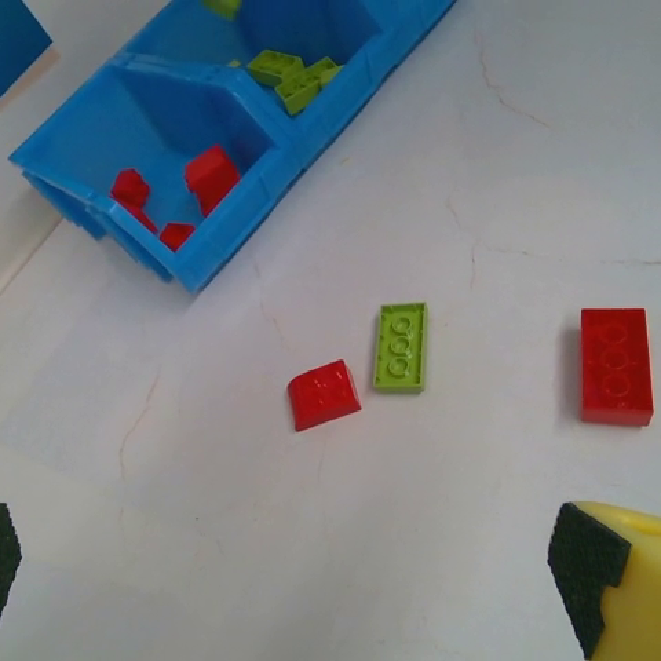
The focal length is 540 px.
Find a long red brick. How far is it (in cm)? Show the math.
Pixel: (614, 364)
Edge pixels: (616, 309), (616, 424)
Size in pixels = 424 - 309 = 115 px
Real size ≈ 6.6 cm
Distance from the camera = focal length · real size / size in pixels = 540 · 6.6 / 115 = 31.0 cm
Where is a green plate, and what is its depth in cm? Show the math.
Pixel: (401, 349)
Edge pixels: (375, 346), (424, 348)
Size in pixels = √((424 - 375)² + (348 - 346)²) = 49 px
Real size ≈ 3.2 cm
Distance from the camera = focal length · real size / size in pixels = 540 · 3.2 / 49 = 35.3 cm
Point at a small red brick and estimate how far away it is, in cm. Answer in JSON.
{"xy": [324, 394], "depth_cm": 35.9}
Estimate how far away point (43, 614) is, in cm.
37.6
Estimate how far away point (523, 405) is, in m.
0.32
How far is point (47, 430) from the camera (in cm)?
46.9
